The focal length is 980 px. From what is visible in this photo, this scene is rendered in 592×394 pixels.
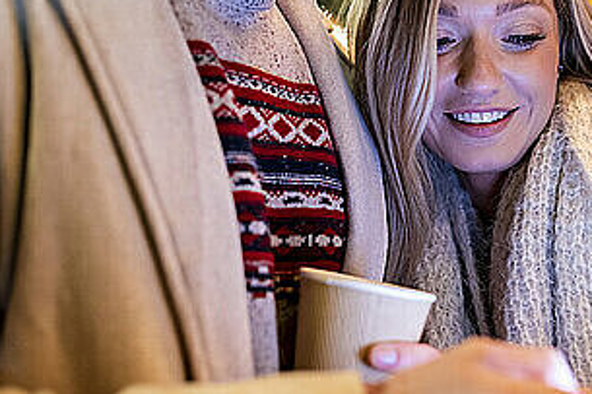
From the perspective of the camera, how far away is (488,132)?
1354 millimetres

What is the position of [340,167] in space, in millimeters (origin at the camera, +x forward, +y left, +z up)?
(1159, -53, 35)

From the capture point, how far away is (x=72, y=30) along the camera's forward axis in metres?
0.85

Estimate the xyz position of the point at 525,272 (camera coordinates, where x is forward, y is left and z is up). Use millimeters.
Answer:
(1272, -302, -100)

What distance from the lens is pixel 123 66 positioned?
2.81ft

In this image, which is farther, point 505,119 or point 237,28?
point 505,119

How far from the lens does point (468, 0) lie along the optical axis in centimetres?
134

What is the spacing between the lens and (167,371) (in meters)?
0.81

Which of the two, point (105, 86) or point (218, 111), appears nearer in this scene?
point (105, 86)

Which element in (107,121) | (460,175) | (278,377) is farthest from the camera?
(460,175)

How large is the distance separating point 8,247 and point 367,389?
31cm

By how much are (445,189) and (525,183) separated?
0.13m

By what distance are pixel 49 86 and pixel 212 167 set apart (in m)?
0.15

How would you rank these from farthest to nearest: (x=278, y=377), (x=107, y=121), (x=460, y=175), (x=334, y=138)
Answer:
1. (x=460, y=175)
2. (x=334, y=138)
3. (x=107, y=121)
4. (x=278, y=377)

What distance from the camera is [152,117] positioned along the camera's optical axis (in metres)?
0.85

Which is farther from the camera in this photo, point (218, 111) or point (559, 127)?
point (559, 127)

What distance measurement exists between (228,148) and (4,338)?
0.91 feet

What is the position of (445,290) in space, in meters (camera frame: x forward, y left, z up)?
(1.34, -0.21, -0.13)

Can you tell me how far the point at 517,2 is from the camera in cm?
133

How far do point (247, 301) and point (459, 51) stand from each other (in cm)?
60

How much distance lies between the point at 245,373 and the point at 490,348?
0.83 ft

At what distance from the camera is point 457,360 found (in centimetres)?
66

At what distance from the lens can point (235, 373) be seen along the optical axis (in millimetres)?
845
